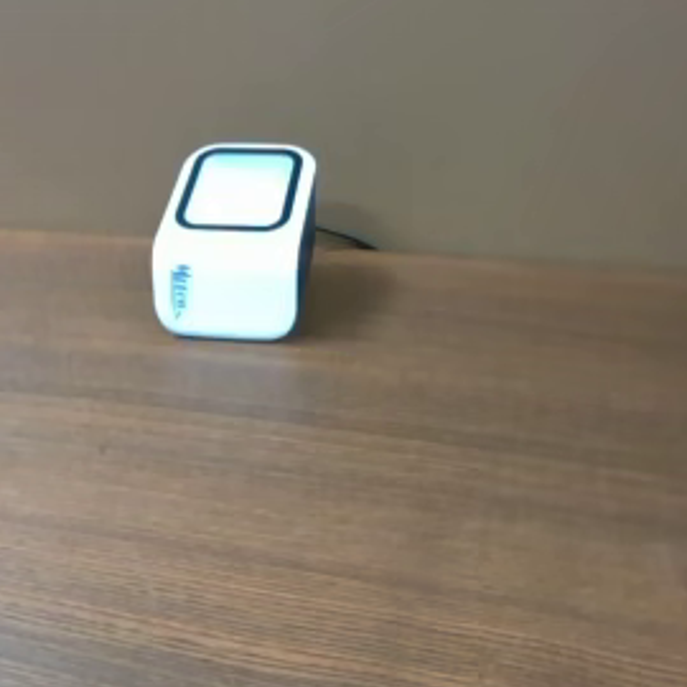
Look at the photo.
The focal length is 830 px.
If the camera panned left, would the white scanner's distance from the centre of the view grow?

No.

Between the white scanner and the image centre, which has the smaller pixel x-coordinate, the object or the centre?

The object.

